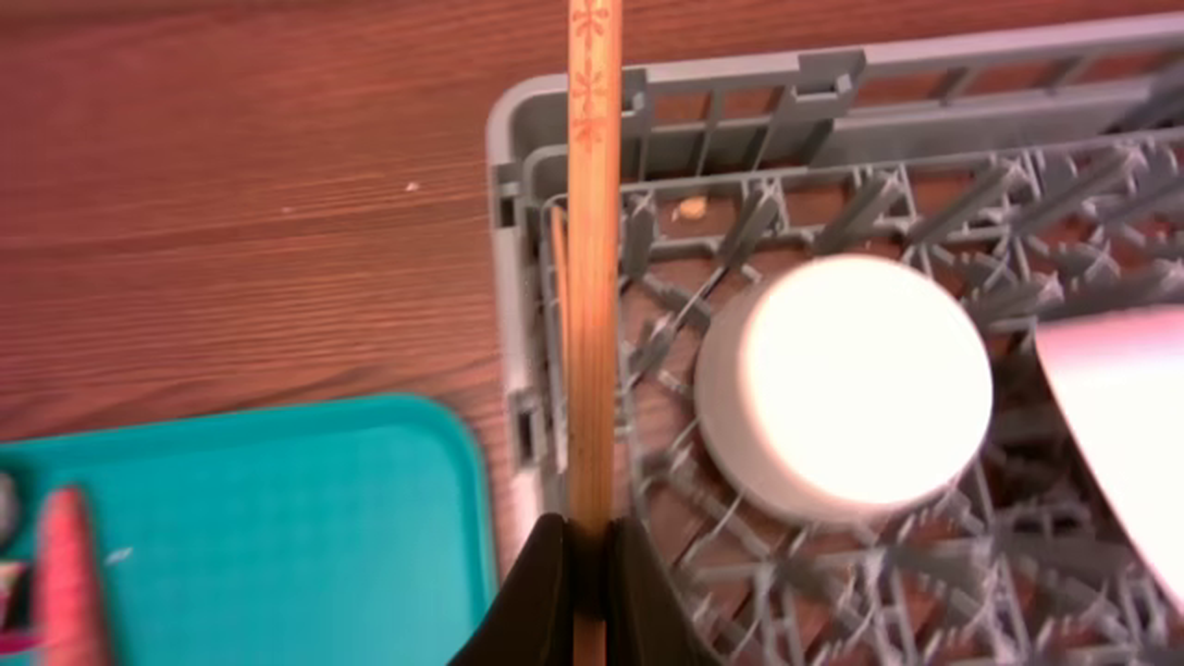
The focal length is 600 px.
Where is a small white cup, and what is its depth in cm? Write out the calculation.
Location: (844, 363)
Endpoints: (707, 445), (978, 337)
Size in the image = sqrt((978 - 707)**2 + (445 - 337)**2) = 292 px
True size ~ 11.6 cm
Distance from the camera = focal length * true size / size in the image = 600 * 11.6 / 292 = 23.8 cm
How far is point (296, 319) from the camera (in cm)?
34.2
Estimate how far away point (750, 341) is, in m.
0.235
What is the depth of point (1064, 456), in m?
0.275
